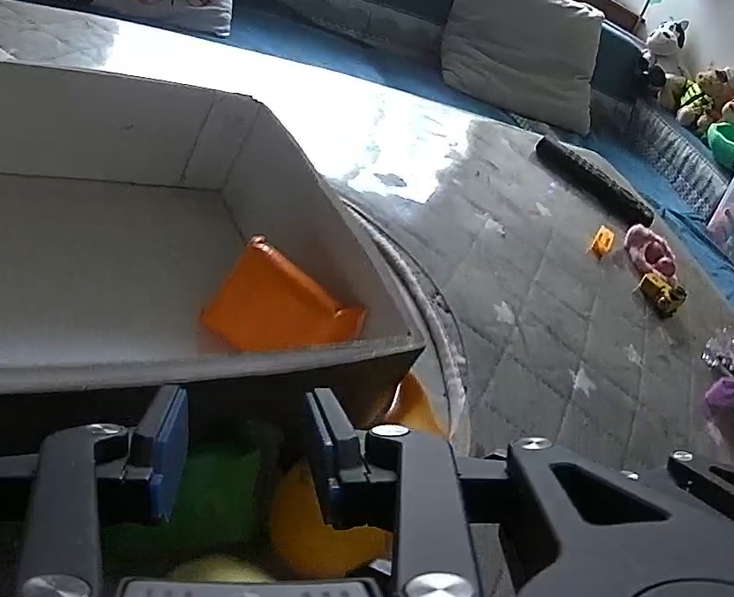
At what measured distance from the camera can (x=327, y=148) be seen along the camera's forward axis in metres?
0.505

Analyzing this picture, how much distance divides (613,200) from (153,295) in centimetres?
57.0

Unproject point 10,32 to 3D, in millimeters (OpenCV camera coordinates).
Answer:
(-277, -210, 432)

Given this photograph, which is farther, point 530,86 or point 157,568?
point 530,86

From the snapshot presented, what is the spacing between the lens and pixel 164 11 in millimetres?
1357

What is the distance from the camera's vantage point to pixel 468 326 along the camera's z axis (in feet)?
1.337

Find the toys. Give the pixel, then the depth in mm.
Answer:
(234, 470), 214 mm

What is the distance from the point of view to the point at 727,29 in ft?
6.901

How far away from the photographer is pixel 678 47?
7.474ft

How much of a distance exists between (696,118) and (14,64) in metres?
2.416

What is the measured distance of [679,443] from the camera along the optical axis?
423mm

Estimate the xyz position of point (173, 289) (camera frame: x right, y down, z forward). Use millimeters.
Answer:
(-94, -4, 311)

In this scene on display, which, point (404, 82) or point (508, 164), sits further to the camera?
point (404, 82)

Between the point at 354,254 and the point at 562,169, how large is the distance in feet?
1.631

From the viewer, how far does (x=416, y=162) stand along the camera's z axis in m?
0.556

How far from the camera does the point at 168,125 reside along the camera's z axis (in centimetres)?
34.0

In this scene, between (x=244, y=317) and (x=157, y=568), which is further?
(x=244, y=317)

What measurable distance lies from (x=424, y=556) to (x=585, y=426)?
344 mm

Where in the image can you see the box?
(31, 363)
